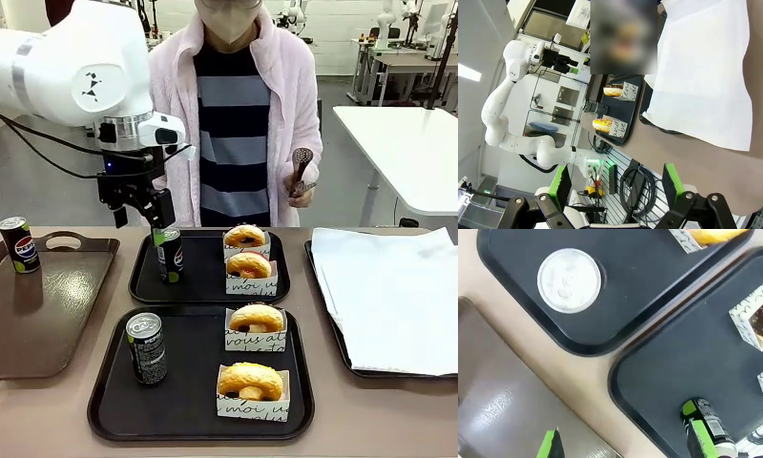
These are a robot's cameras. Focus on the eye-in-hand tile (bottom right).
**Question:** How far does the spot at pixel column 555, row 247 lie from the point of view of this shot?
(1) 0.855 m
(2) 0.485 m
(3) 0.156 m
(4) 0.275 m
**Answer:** 4

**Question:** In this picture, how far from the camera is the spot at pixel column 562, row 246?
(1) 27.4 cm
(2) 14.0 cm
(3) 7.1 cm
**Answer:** 1

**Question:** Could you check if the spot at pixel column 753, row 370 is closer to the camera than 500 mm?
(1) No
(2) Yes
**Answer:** 2

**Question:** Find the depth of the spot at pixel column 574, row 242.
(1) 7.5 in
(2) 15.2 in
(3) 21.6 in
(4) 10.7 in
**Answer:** 4

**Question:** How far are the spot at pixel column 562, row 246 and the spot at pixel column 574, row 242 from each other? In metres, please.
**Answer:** 0.015 m.

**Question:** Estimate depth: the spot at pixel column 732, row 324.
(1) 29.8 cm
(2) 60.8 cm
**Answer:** 1

